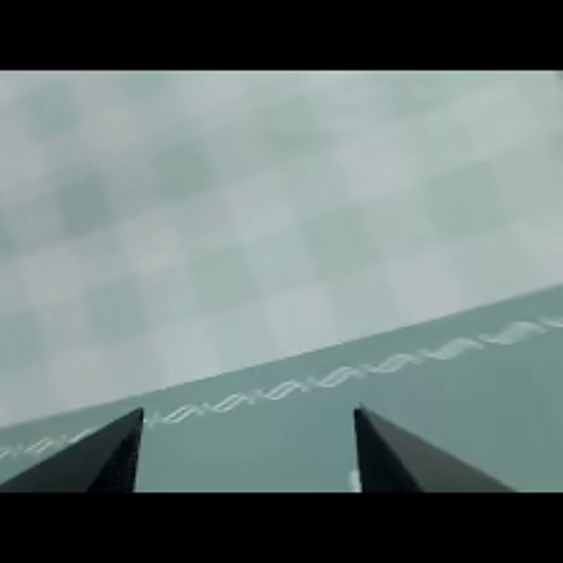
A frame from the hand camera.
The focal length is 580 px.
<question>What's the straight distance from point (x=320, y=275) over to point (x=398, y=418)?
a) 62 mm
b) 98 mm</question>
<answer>b</answer>
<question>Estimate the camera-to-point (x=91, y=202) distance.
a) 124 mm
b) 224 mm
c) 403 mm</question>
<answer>c</answer>
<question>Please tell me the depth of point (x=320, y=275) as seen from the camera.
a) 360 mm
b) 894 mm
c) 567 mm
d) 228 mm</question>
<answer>a</answer>
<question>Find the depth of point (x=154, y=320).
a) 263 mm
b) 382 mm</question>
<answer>b</answer>
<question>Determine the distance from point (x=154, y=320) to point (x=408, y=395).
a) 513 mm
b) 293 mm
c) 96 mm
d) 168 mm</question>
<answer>d</answer>
